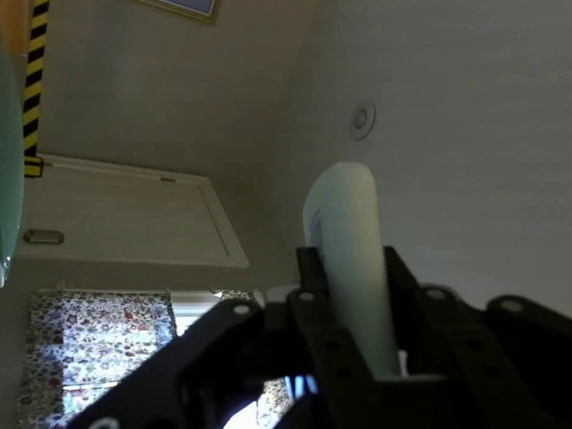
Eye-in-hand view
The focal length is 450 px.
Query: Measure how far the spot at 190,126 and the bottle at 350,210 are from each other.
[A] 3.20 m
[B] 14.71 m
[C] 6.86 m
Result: A
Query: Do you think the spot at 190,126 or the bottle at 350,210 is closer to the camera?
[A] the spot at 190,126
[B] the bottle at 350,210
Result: B
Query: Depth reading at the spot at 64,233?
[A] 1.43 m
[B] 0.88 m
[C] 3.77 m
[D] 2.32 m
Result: D
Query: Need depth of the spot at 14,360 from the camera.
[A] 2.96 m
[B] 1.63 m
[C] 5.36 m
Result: B
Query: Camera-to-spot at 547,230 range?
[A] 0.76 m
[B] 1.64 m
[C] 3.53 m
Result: B
